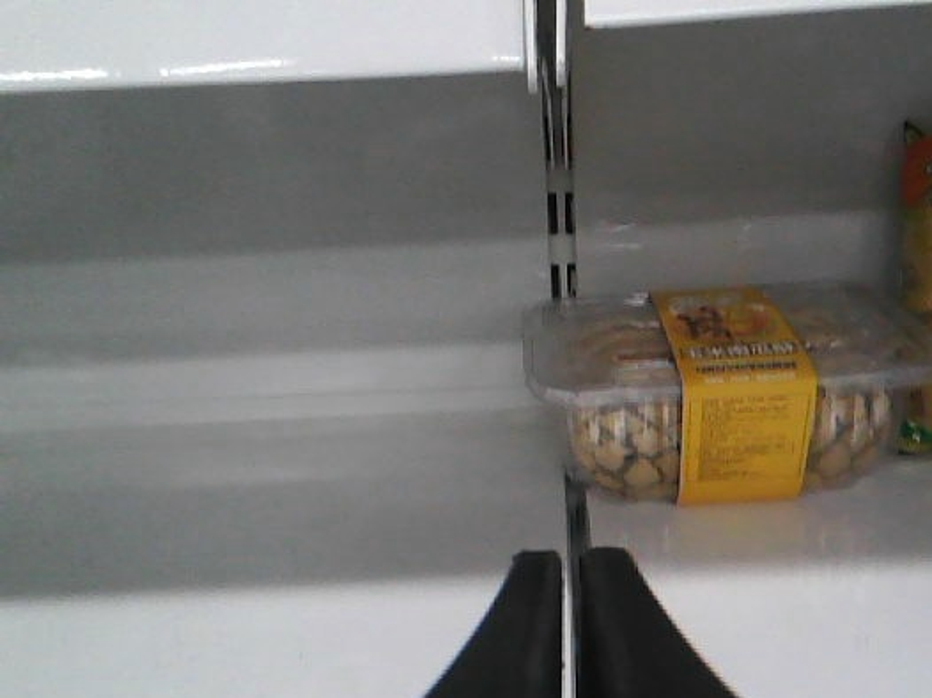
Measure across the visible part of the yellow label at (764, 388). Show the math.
Real span ≈ 7.2 cm
Edges: (683, 400), (816, 381)
Span in pixels = √((816 - 683)² + (400 - 381)²) = 134 px
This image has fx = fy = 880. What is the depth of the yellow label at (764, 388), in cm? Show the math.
Distance = focal length × real span / span in pixels = 880 × 7.2 / 134 = 47.3 cm
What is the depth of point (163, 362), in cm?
64.5
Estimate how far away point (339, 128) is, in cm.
57.5
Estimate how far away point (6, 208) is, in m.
0.600
